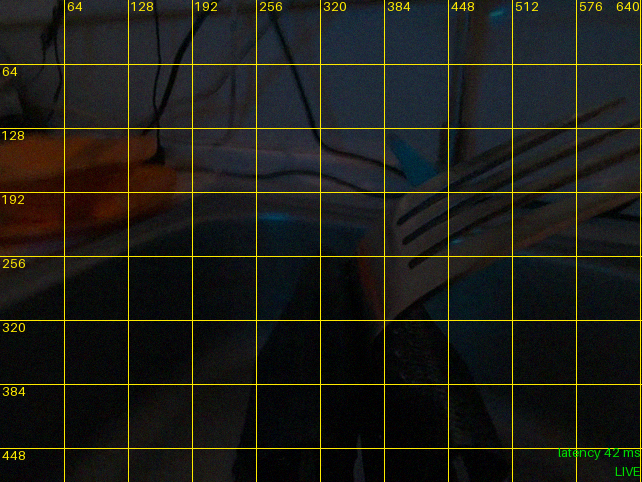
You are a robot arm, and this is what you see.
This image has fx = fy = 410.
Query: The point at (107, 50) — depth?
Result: 53.9 cm
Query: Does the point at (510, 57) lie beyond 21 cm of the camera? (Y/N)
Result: Y
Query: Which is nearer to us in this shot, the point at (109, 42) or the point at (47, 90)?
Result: the point at (109, 42)
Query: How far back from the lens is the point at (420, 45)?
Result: 37.5 cm
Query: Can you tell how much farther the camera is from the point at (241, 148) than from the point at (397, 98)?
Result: 11.5 cm
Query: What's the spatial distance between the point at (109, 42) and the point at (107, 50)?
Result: 1.2 cm
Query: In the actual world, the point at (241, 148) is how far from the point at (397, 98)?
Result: 21.3 cm
